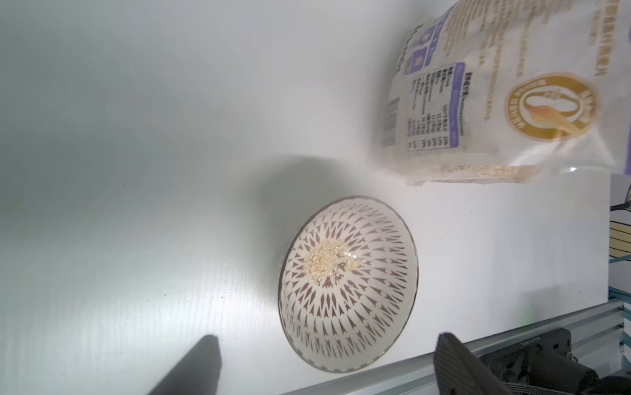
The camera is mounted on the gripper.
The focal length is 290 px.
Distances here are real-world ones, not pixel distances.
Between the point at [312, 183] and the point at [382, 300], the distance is 108 mm.
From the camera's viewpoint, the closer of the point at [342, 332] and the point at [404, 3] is the point at [342, 332].
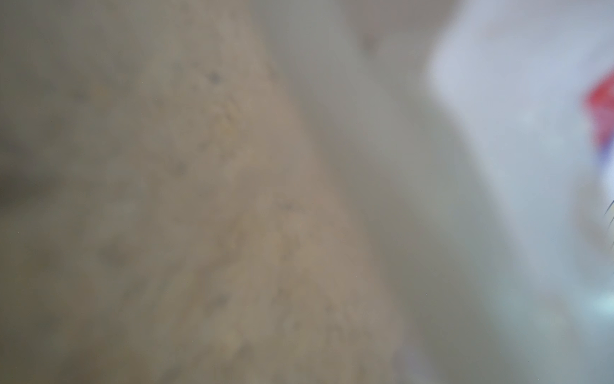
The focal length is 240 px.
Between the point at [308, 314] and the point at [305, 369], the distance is 16 mm.
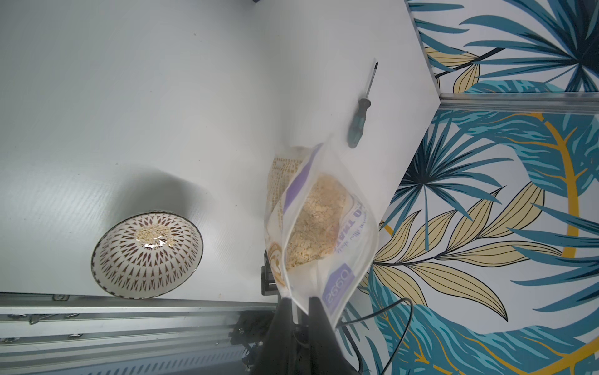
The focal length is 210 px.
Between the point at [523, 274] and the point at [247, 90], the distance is 677 mm.
